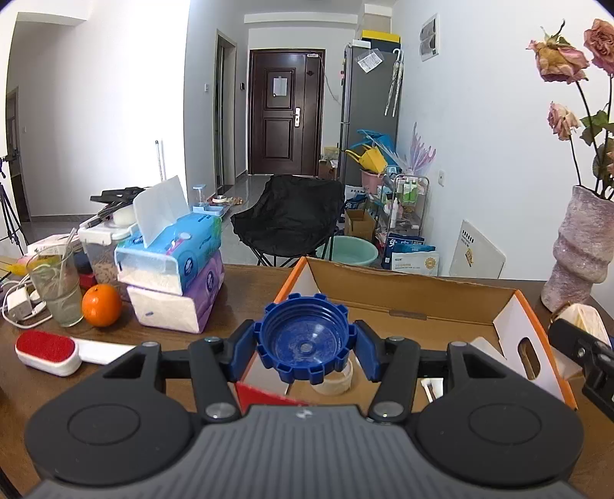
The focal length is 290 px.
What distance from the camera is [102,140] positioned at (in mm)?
2240

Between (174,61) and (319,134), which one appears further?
(319,134)

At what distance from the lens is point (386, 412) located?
59mm

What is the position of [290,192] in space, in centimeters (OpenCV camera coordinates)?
(-9.1, -36.9, 165.9)

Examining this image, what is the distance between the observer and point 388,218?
1.942m

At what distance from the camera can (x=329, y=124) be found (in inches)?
165.58

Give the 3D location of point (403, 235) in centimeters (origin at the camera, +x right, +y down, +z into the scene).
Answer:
(68.0, -14.2, 192.5)

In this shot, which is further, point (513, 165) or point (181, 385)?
point (513, 165)

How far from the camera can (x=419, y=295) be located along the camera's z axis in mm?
387

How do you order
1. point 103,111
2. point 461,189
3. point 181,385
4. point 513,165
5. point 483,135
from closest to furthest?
point 181,385
point 513,165
point 483,135
point 461,189
point 103,111

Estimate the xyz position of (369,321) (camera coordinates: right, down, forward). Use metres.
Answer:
(0.090, 0.092, 0.391)

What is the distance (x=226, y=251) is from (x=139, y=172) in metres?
1.306

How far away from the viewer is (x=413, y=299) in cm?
39.3

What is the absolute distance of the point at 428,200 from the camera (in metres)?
1.832

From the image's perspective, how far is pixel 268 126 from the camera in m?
4.259

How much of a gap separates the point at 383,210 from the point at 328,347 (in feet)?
6.900

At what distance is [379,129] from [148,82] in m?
2.320

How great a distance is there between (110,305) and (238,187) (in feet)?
12.010

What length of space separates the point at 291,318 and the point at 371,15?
3.856 metres

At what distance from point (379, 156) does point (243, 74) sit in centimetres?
283.9

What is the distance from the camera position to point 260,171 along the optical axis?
4.603 m

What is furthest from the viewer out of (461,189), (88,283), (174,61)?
(174,61)

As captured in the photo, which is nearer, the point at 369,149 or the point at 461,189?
the point at 461,189
